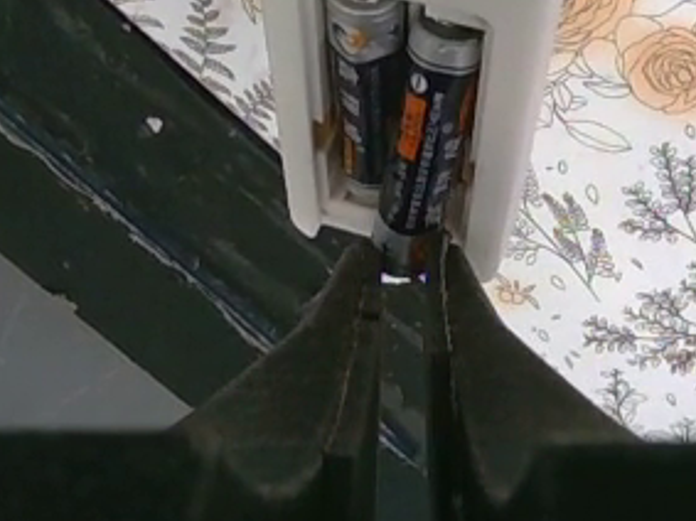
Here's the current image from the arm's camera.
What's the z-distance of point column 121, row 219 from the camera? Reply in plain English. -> The camera is 35.8 cm from point column 121, row 219.
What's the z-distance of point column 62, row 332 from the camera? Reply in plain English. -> The camera is 40.4 cm from point column 62, row 332.
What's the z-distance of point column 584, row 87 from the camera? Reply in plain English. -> The camera is 27.9 cm from point column 584, row 87.
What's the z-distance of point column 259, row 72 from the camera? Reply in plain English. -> The camera is 30.6 cm from point column 259, row 72.
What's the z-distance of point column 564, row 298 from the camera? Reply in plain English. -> The camera is 32.5 cm from point column 564, row 298.
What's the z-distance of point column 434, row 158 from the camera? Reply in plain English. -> The camera is 13.2 cm from point column 434, row 158.
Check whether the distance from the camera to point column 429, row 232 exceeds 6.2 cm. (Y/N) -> Y.
